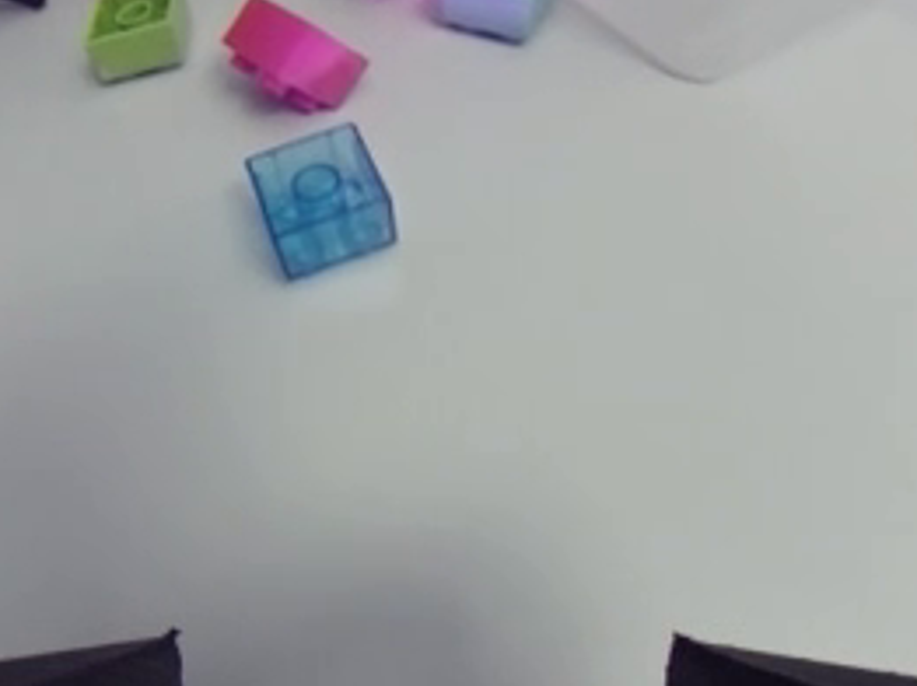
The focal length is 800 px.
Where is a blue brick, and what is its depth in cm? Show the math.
Location: (320, 204)
Edges: (265, 221), (380, 181)
Size in pixels = √((380 - 265)² + (221 - 181)²) = 122 px
Physical size ≈ 3.2 cm
Distance = focal length · physical size / size in pixels = 800 · 3.2 / 122 = 21.0 cm
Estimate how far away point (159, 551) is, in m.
0.18
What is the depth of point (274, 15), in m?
0.21
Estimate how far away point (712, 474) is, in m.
0.18
